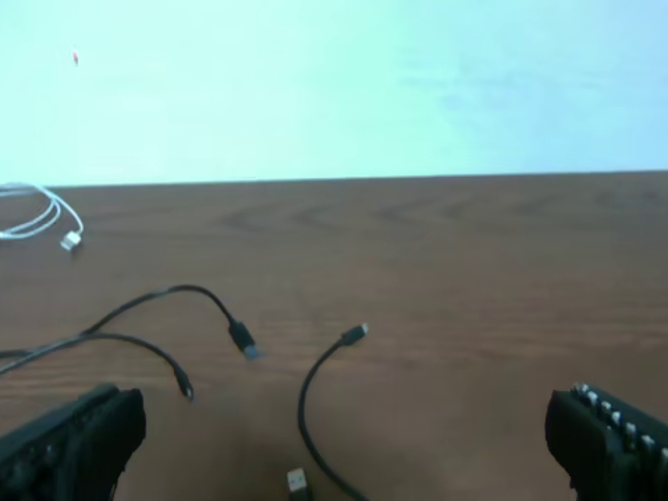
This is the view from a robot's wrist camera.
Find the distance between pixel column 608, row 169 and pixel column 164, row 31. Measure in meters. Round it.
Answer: 0.69 meters
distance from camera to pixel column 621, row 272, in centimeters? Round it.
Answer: 52 centimeters
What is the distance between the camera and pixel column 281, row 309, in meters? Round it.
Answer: 0.45 meters
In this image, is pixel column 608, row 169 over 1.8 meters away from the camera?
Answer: no
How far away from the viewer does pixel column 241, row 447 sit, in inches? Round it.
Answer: 13 inches
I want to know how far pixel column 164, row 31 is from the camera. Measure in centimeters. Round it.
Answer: 53 centimeters
